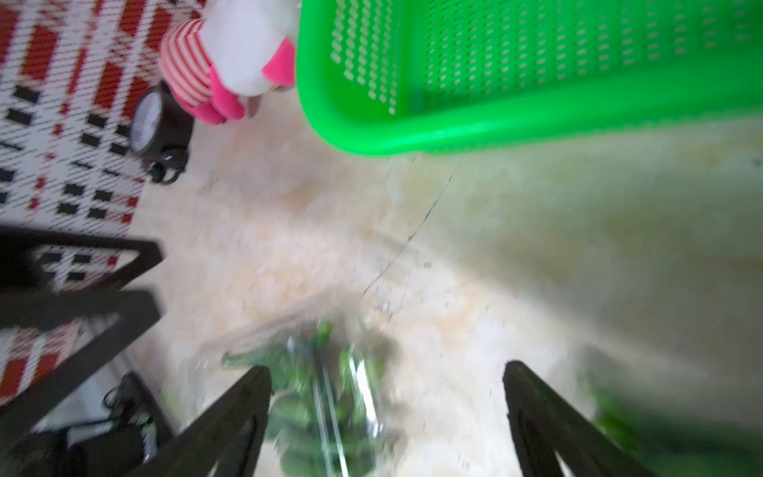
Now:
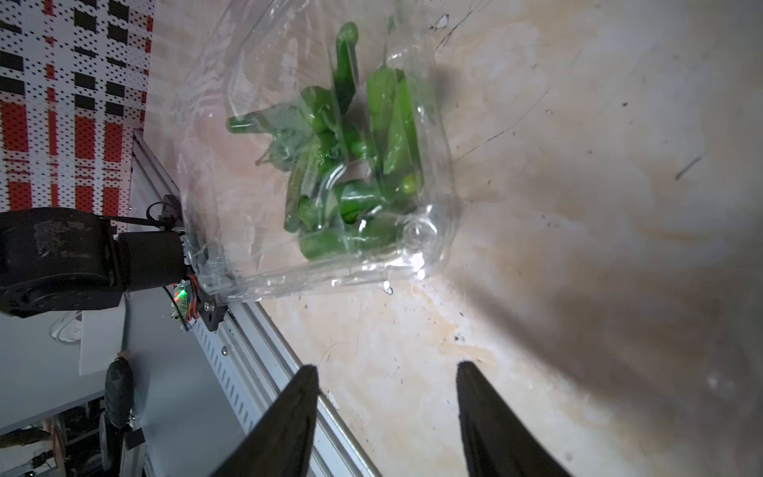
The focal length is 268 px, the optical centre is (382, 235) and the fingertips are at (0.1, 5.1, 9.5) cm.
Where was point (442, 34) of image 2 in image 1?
[386, 315]
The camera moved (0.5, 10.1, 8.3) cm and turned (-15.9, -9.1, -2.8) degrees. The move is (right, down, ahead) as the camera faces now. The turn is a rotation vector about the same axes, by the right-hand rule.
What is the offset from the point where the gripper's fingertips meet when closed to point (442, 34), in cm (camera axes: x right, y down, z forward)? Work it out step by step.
Same point in image 1: (386, 315)
Lens distortion: small, but non-square pixels can throw off triangulation
Estimated depth ≈ 14.4 cm
Right of the camera ≈ 3.3 cm
Down from the camera ≈ -10.1 cm
Offset = (right, down, depth) - fingertips = (3.3, -10.1, 14.4) - (0.1, 5.1, 9.5) = (3.2, -15.2, 4.9) cm
Between the fingers? no
